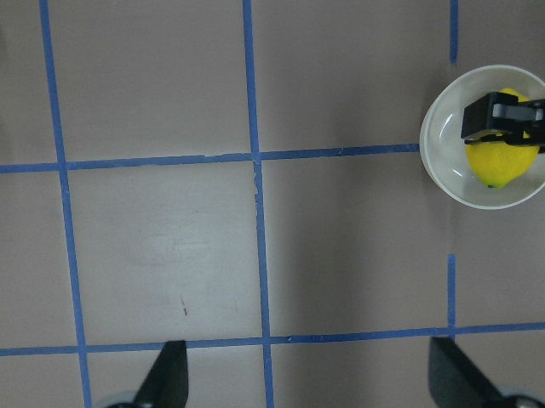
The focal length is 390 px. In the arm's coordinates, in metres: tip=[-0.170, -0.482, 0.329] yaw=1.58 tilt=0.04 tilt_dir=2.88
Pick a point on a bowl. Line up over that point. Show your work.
Bowl: at (441, 144)
Going straight down, the gripper lands at: (284, 230)
Error right in the picture: about 0.192 m
Error up in the picture: about 0.104 m
Picture right, in the arm's axes = (cos(yaw), sin(yaw)) = (cos(1.58), sin(1.58)) = (-0.009, 1.000)
Picture up, in the arm's axes = (-sin(yaw), cos(yaw)) = (-1.000, -0.009)
Move = error right * picture right + error up * picture up = 0.192 * (-0.009, 1.000) + 0.104 * (-1.000, -0.009) = (-0.106, 0.191) m
Goal = tip + move = (-0.170, -0.482) + (-0.106, 0.191) = (-0.276, -0.291) m
Length of the move = sqrt((-0.106)^2 + 0.191^2) = 0.218 m
Lined up already (within 0.02 m)? 0.218 >= 0.02, so no
